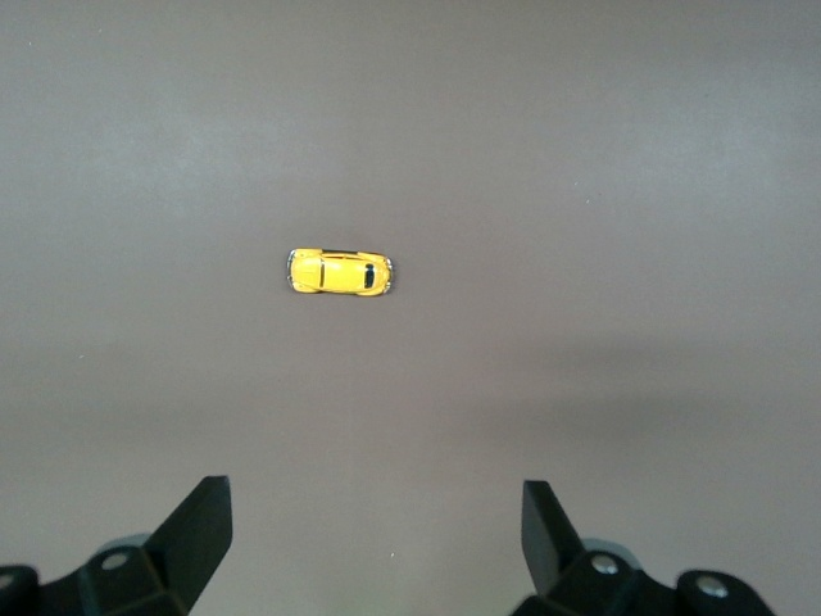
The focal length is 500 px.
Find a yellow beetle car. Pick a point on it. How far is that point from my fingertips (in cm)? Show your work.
Where the fingertips would meet: pixel (381, 490), depth ~ 16.4 cm
Yellow beetle car: pixel (317, 270), depth ~ 51.7 cm
Forward = object depth - fingertip depth = 51.7 - 16.4 = 35.3 cm
Right of the fingertips ~ -8.9 cm
Down from the fingertips ~ -10.1 cm
Distance = sqrt(forward**2 + right**2 + down**2) = sqrt(35.3**2 + (-8.9)**2 + (-10.1)**2) = 37.8 cm
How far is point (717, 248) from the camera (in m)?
0.550
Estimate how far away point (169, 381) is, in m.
0.571
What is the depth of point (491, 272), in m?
0.553
